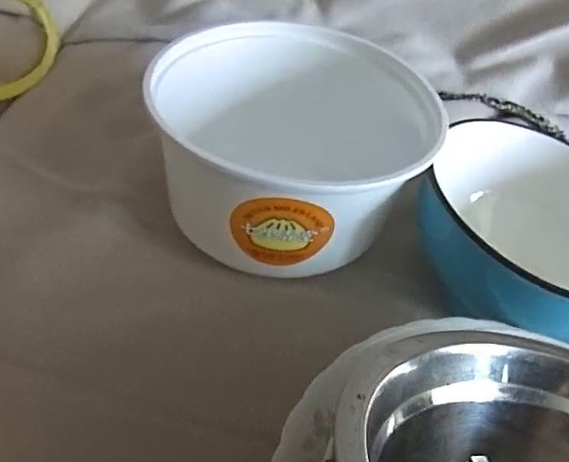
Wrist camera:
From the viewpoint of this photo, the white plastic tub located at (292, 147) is 36.0 cm away.
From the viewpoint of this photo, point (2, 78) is 42.7 cm away.
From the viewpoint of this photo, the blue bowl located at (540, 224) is 33.6 cm away.
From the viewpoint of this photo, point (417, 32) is 50.8 cm away.
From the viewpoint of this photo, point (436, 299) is 33.2 cm away.
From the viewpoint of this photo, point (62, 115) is 40.4 cm away.
